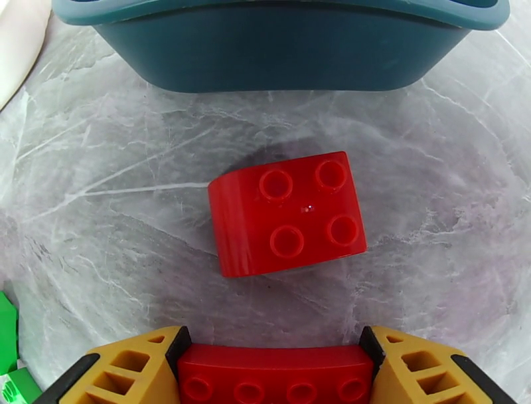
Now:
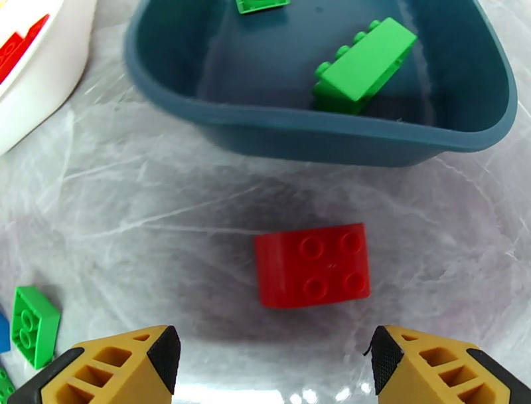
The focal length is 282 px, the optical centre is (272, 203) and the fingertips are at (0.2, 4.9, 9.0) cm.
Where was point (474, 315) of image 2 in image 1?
[499, 275]
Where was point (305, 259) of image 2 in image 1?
[269, 200]
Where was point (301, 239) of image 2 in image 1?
[262, 174]
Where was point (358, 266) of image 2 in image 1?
[345, 206]
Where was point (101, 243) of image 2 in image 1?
[48, 222]
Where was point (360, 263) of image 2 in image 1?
[347, 202]
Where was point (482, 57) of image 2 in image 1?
out of view
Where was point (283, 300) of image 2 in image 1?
[246, 262]
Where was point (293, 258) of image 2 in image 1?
[253, 201]
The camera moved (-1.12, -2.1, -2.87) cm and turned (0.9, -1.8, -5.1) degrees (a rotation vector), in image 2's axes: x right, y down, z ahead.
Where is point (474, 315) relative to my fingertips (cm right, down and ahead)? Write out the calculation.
Same point in image 1: (499, 275)
Lens distortion: too large to triangulate
Depth by eye: about 12.0 cm
Right of the camera: about 12.0 cm
Down from the camera: about 6.7 cm
From the fingertips = (right, down, depth) - fingertips = (12.0, 6.7, 12.0) - (0.2, 4.9, 9.0) = (11.8, 1.8, 3.0) cm
Would the fingertips close on that exact spot? no
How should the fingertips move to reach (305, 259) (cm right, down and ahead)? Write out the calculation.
Same point in image 1: (269, 200)
Lens distortion: small
Corrected for the turn = (269, 200) rotated by (-0.9, 1.8, 5.1) degrees = (278, 205)
Parallax in y = 205 - 259 = -54 px
Pixels from centre = 205 - 203 = 2 px
Depth = (focal length * move down - pixels from centre * move ahead) / parallax = (282 * (-2.1) - 2 * (-2.87)) / (-54) = (-592.2 - (-5.74)) / (-54) = -586.46 / (-54) = 10.9 cm
Right of the camera = (x - centre x) * depth / focal length = (305 - 272) * 10.9 / 282 = 1.3 cm
Down from the camera = (y - centre y) * depth / focal length = (259 - 203) * 10.9 / 282 = 2.2 cm
From the fingertips = (right, down, depth) - fingertips = (1.3, 2.2, 10.9) - (0.2, 4.9, 9.0) = (1.1, -2.7, 1.9) cm
Would the fingertips close on that exact spot? no
